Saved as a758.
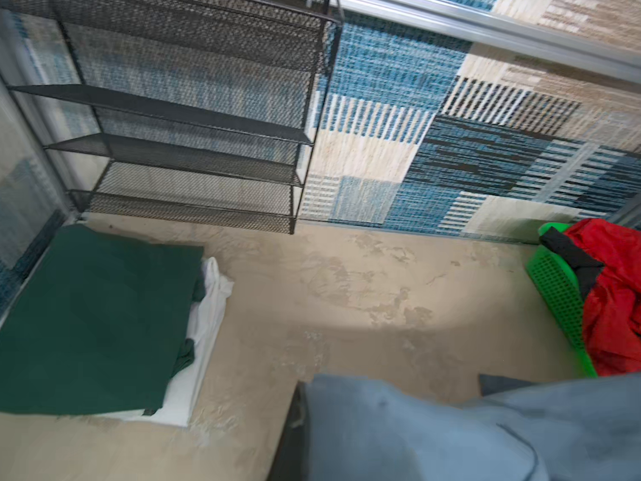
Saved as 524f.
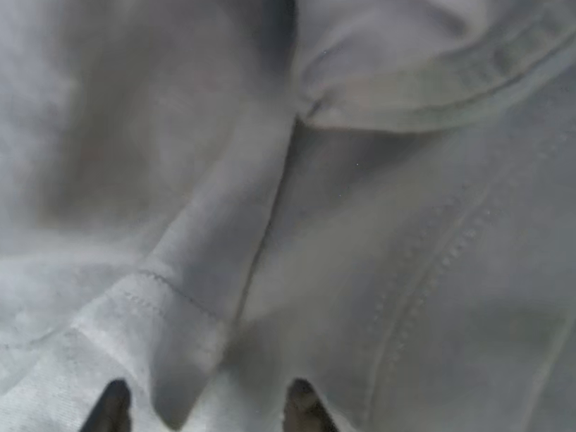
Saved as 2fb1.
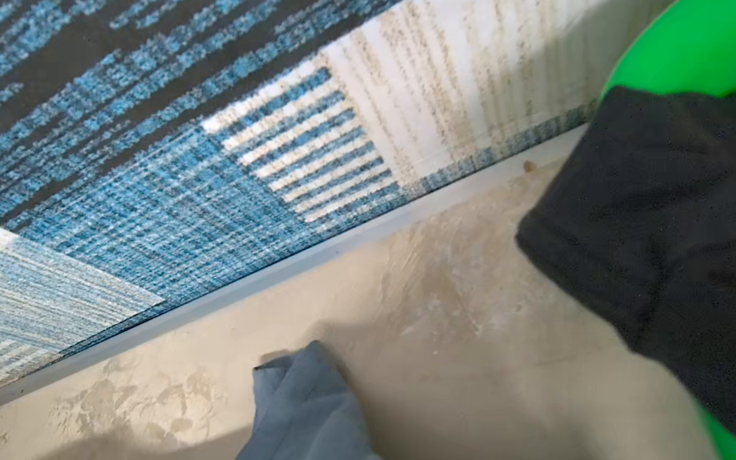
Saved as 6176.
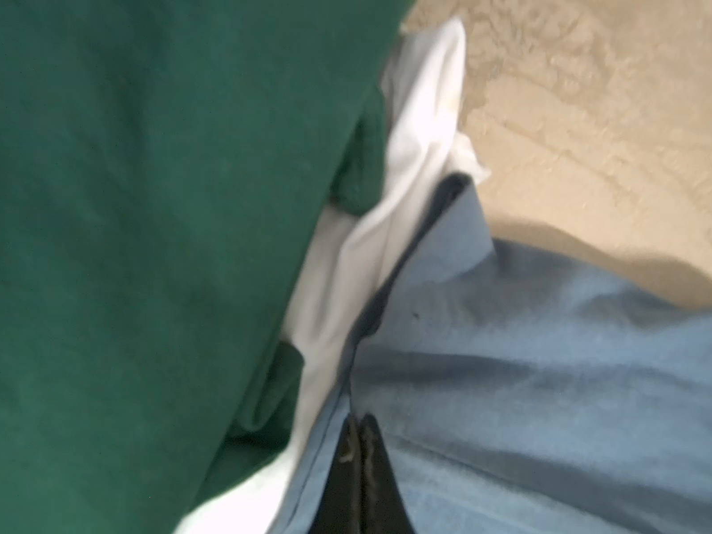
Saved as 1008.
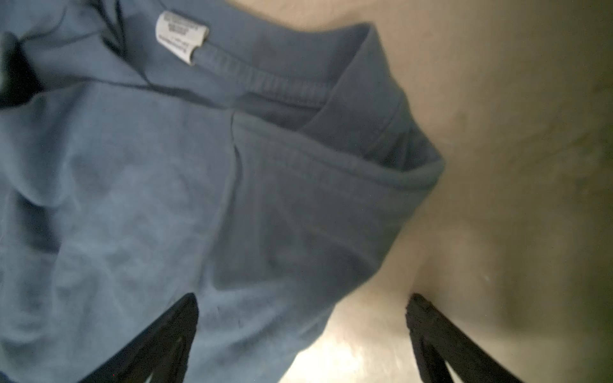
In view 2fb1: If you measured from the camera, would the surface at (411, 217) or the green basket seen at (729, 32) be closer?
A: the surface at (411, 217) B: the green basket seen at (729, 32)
B: the green basket seen at (729, 32)
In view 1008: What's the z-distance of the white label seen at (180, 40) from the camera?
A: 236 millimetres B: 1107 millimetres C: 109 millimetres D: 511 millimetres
C: 109 millimetres
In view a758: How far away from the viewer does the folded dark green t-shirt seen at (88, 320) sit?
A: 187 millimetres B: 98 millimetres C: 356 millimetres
C: 356 millimetres
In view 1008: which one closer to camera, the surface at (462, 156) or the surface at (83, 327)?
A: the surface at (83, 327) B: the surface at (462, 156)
B: the surface at (462, 156)
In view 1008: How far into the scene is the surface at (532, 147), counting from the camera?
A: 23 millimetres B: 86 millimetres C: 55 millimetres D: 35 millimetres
B: 86 millimetres
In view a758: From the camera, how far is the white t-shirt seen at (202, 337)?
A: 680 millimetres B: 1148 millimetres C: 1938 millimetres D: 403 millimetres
D: 403 millimetres
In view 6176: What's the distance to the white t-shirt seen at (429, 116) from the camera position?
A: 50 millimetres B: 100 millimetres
B: 100 millimetres
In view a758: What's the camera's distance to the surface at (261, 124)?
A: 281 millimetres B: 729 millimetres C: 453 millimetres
C: 453 millimetres
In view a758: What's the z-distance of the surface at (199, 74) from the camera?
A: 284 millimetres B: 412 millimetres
B: 412 millimetres
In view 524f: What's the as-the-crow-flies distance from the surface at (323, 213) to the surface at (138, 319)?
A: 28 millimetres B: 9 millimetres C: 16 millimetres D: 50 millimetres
D: 50 millimetres
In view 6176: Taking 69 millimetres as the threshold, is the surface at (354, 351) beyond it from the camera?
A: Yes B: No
A: Yes
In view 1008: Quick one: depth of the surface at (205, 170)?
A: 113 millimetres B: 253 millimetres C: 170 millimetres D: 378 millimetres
A: 113 millimetres
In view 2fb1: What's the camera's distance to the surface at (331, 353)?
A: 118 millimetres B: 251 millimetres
B: 251 millimetres
